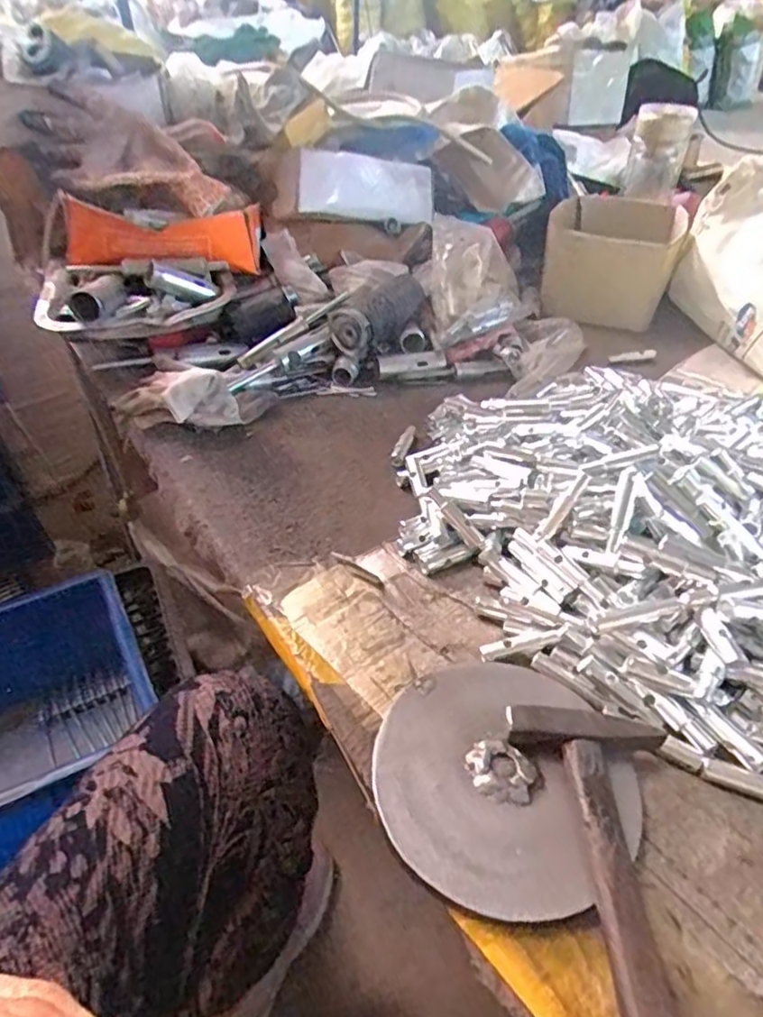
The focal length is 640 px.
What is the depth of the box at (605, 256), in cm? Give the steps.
Edge pixels: (543, 261), (677, 261)
Actual span ≈ 15.7 cm
Apparent span = 677 − 543 = 134 px
Depth = focal length × actual span ÷ apparent span = 640 × 15.7 ÷ 134 = 75.0 cm
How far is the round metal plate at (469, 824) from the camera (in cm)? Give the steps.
Edge pixels: (374, 793), (641, 793)
Actual span ≈ 13.1 cm
Apparent span = 641 − 374 = 267 px
Depth = focal length × actual span ÷ apparent span = 640 × 13.1 ÷ 267 = 31.4 cm
